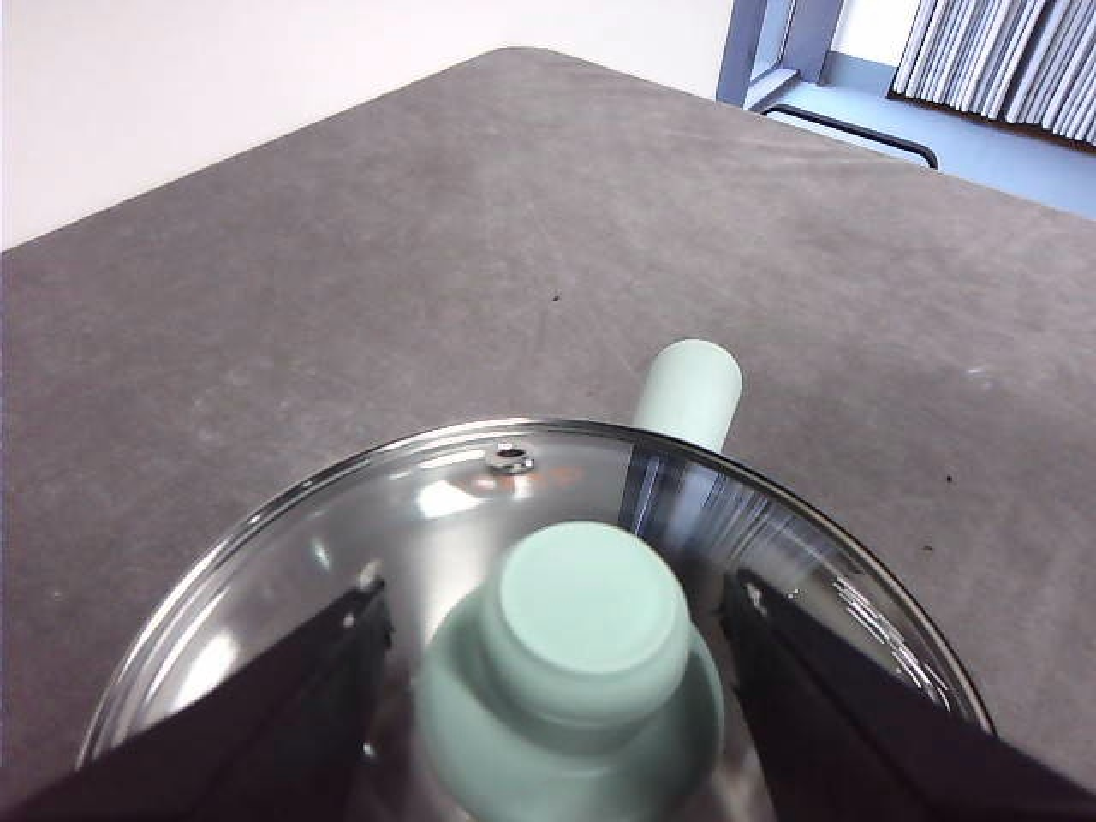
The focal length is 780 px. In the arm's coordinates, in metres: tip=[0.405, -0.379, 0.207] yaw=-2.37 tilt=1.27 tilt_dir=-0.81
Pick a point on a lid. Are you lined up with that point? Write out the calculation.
Lid: at (428, 506)
Spot straight below the gripper: (560, 569)
Error right in the picture ~ -0.030 m
Error up in the picture ~ 0.040 m
Picture right, in the arm's axes = (cos(yaw), sin(yaw)) = (cos(-2.37), sin(-2.37)) = (-0.717, -0.697)
Picture up, in the arm's axes = (-sin(yaw), cos(yaw)) = (0.697, -0.717)
Move = error right * picture right + error up * picture up = -0.030 * (-0.717, -0.697) + 0.040 * (0.697, -0.717) = (0.049, -0.008) m
Goal = tip + move = (0.405, -0.379) + (0.049, -0.008) = (0.454, -0.387) m
Distance to move = sqrt(0.049**2 + (-0.008)**2) = 0.050 m
Lined up (within 0.02 m)? 0.050 >= 0.02, so no
